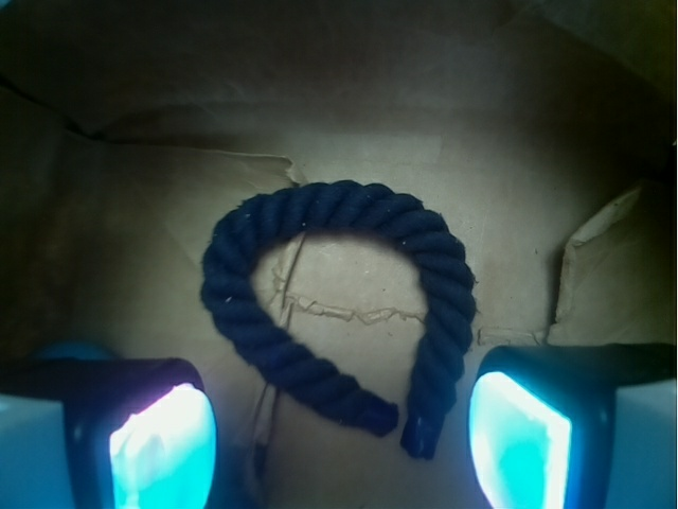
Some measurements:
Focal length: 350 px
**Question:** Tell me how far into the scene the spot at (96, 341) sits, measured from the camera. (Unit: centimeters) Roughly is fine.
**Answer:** Around 14 cm.

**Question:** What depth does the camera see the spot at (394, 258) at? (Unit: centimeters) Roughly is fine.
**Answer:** About 14 cm.

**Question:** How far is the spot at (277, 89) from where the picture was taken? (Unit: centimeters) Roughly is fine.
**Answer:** Approximately 13 cm.

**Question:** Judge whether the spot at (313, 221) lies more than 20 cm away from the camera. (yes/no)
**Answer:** no

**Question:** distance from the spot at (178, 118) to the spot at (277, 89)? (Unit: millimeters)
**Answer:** Just about 43 mm.

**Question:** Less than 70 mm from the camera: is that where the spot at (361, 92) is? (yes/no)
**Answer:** no

